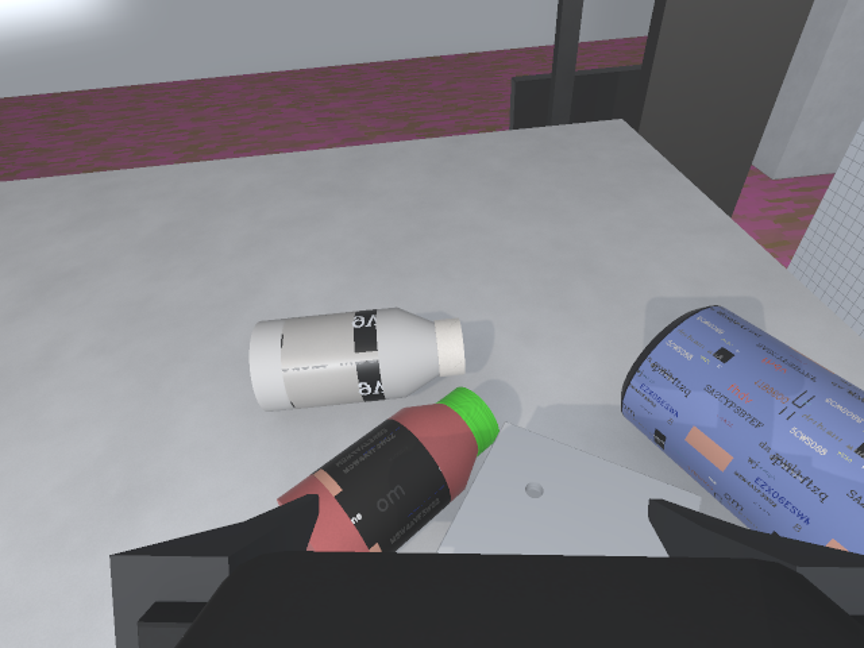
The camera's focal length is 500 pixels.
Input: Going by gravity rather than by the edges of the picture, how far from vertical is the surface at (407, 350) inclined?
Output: 40 deg
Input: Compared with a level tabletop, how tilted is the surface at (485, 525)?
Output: 0 deg
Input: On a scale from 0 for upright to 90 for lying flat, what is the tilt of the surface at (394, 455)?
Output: 80 deg
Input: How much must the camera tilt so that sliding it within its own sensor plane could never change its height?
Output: 48 deg
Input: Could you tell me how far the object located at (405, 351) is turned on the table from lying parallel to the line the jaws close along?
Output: 6 deg
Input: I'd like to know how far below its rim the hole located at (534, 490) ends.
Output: 0.2 inches
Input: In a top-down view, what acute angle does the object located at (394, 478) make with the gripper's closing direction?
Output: 43 deg
